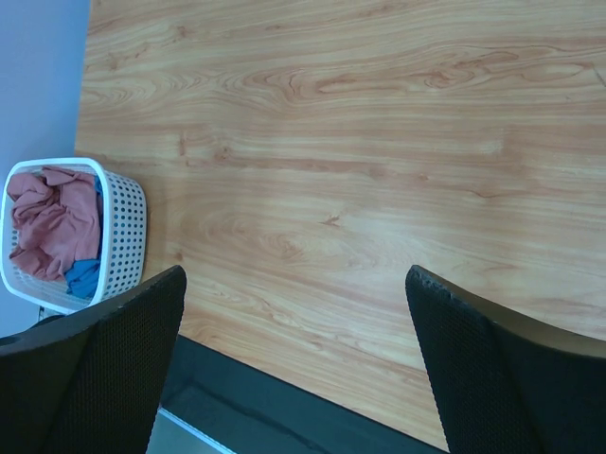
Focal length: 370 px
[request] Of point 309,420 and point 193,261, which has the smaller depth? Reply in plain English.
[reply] Looks like point 309,420.
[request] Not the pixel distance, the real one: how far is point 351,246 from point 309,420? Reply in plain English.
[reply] Close to 21.1 centimetres.
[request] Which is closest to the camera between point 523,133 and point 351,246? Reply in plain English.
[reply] Point 523,133 is closest.
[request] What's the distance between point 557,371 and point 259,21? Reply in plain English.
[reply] Straight line: 52.6 centimetres.
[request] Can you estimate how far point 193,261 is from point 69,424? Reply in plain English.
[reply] 47.6 centimetres or so.
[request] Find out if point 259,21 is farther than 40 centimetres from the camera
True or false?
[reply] True
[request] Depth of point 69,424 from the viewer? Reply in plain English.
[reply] About 7.5 centimetres from the camera.
